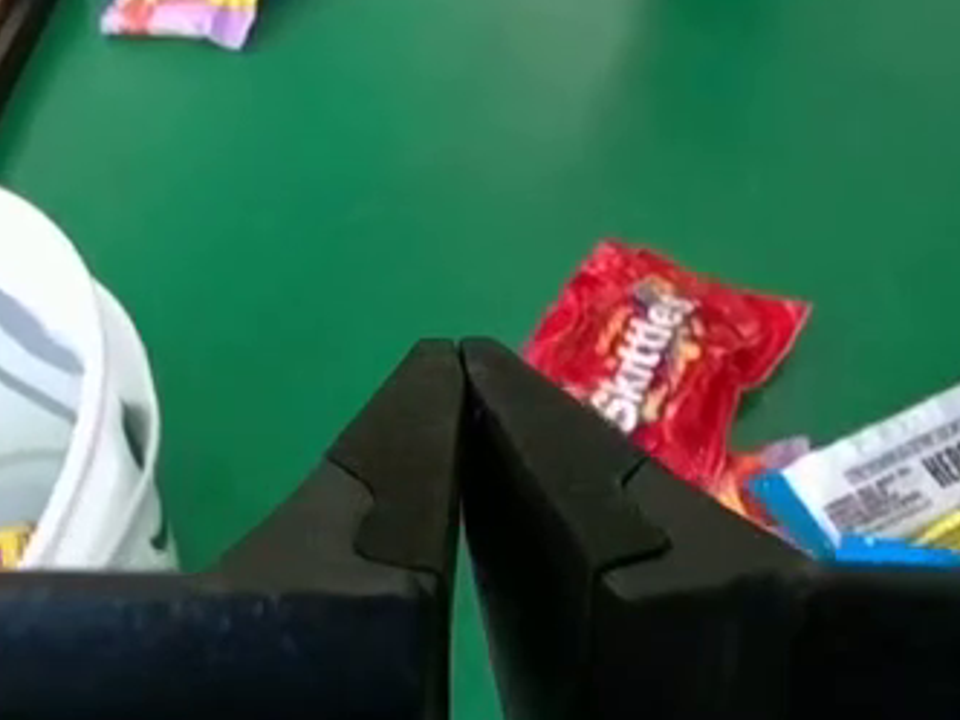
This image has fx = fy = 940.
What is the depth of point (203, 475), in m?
0.294
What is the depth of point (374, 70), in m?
0.412
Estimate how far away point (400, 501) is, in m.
0.067
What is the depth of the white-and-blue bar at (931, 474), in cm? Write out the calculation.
Actual size ≈ 2.8 cm
Opposite edges: (902, 411), (948, 511)
Apparent size = √((948 − 902)² + (511 − 411)²) = 110 px
Distance from the camera = focal length × actual size ÷ apparent size = 940 × 2.8 ÷ 110 = 23.9 cm
